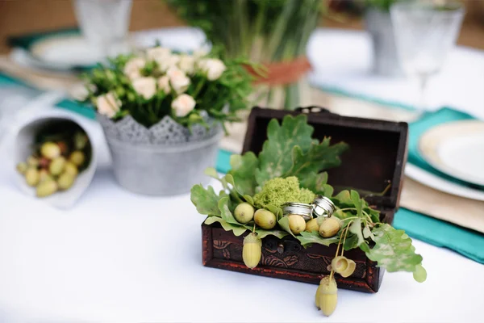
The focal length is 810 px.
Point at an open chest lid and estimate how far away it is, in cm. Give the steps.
Position in the image: (360, 157)
Edges: (251, 111), (402, 171)
Size in the image = √((402 - 251)² + (171 - 111)²) = 162 px
True size ≈ 13.2 cm
Distance = focal length · true size / size in the image = 810 · 13.2 / 162 = 66.0 cm
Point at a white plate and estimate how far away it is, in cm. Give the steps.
Position in the image: (91, 55)
Edges: (12, 58), (204, 35)
Size in the image = √((204 - 12)² + (58 - 35)²) = 193 px
True size ≈ 25.0 cm
Distance = focal length · true size / size in the image = 810 · 25.0 / 193 = 104.9 cm
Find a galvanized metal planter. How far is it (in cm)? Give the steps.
Position in the image: (160, 154)
Edges: (110, 151), (215, 157)
Size in the image = √((215 - 110)² + (157 - 151)²) = 105 px
True size ≈ 8.8 cm
Distance = focal length · true size / size in the image = 810 · 8.8 / 105 = 67.9 cm
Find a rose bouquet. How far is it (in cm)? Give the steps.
Position in the image: (166, 114)
Edges: (111, 153), (242, 60)
Size in the image = √((242 - 111)² + (153 - 60)²) = 161 px
True size ≈ 13.3 cm
Distance = focal length · true size / size in the image = 810 · 13.3 / 161 = 66.9 cm
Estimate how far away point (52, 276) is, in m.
0.584
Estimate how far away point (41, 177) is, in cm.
69.4
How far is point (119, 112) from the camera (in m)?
0.654
